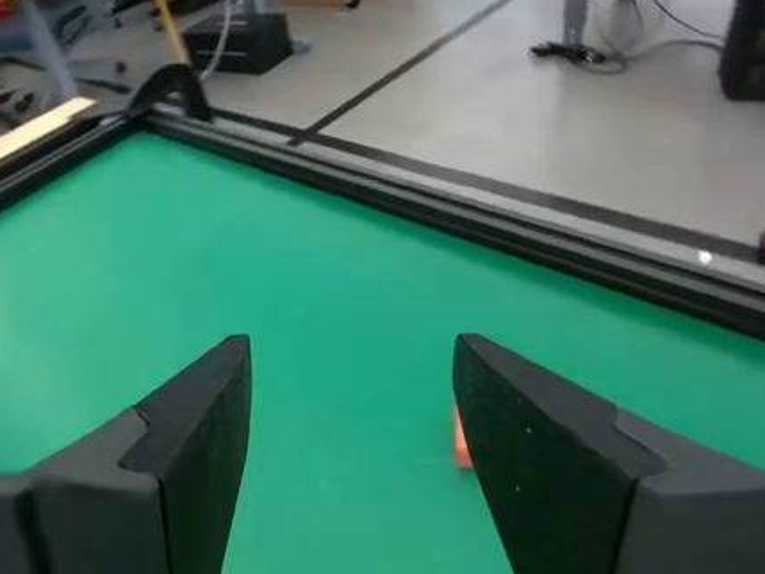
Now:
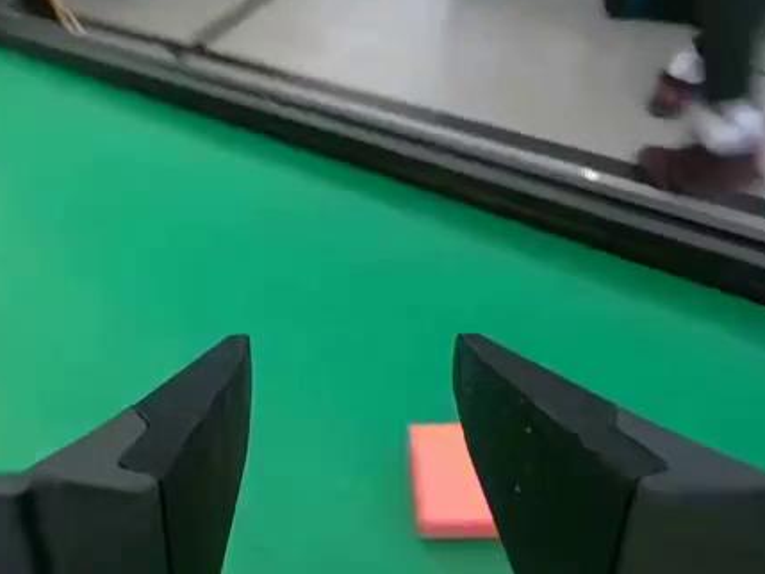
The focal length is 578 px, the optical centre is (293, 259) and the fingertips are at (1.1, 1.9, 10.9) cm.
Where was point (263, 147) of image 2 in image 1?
[366, 213]
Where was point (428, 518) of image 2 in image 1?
[462, 457]
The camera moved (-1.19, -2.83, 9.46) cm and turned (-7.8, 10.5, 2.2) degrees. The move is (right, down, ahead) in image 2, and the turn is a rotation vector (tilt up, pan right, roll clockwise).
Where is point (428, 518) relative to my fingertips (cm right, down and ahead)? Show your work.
Same point in image 1: (462, 457)
Lens distortion: small
Corrected for the turn = (462, 457) rotated by (7.8, -10.5, -2.2) degrees = (353, 363)
Disparity in y = 363 - 518 = -155 px
Pixels from centre = 363 - 259 = 104 px
Depth = (focal length * move down - pixels from centre * move ahead) / disparity = (578 * (-2.83) - 104 * 9.46) / (-155) = (-1635.74 - 983.84) / (-155) = -2619.58 / (-155) = 16.9 cm
Right of the camera = (x - centre x) * depth / focal length = (428 - 293) * 16.9 / 578 = 3.9 cm
Down from the camera = (y - centre y) * depth / focal length = (518 - 259) * 16.9 / 578 = 7.6 cm
Offset = (right, down, depth) - fingertips = (3.9, 7.6, 16.9) - (1.1, 1.9, 10.9) = (2.8, 5.7, 6.0) cm
Between the fingers? no
